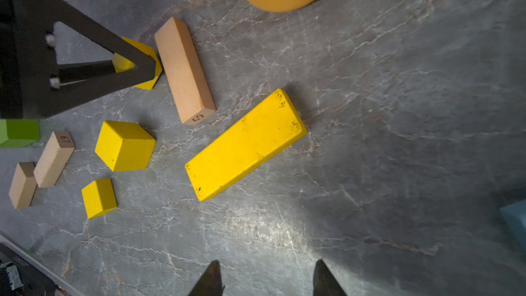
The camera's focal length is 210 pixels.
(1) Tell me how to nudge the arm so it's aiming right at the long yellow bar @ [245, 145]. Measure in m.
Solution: Adjust 0.014 meters left and 0.033 meters up.
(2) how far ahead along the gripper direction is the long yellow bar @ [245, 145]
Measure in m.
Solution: I'd say 0.061 meters.
